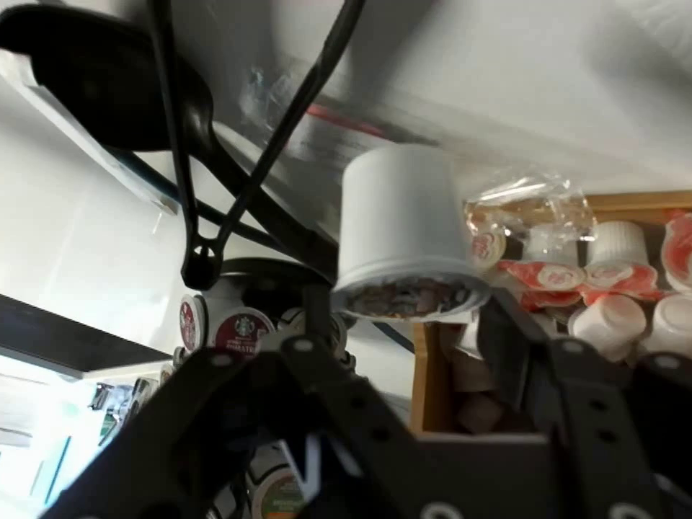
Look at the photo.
1. What distance separates the surface at column 256, row 437 from the camera? Answer in a sentence.
The distance between the lens and the surface at column 256, row 437 is 11.7 cm.
2. Is the surface at column 597, row 453 more in the foreground than the surface at column 401, row 76?
Yes
3. What's the distance from my viewpoint to the surface at column 546, row 179? Answer in a sentence.
The distance from the camera to the surface at column 546, row 179 is 27.7 cm.
4. Hey, which is nearer the camera, the surface at column 308, row 37 or the surface at column 608, row 443? Answer in a sentence.
Out of the surface at column 308, row 37 and the surface at column 608, row 443, closest to the camera is the surface at column 608, row 443.
